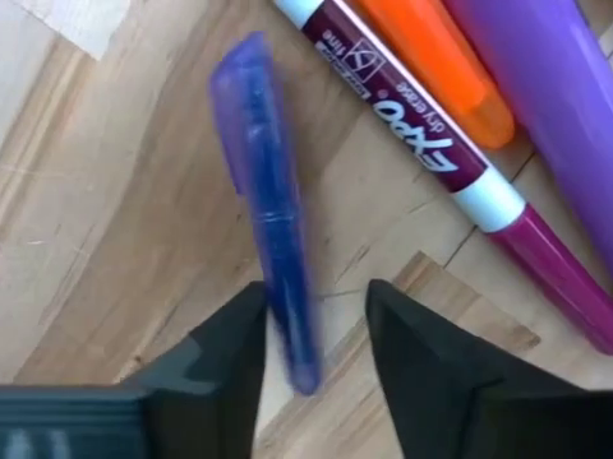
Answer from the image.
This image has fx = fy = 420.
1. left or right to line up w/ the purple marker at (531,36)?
right
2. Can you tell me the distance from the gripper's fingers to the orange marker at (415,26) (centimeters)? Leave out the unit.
6.8
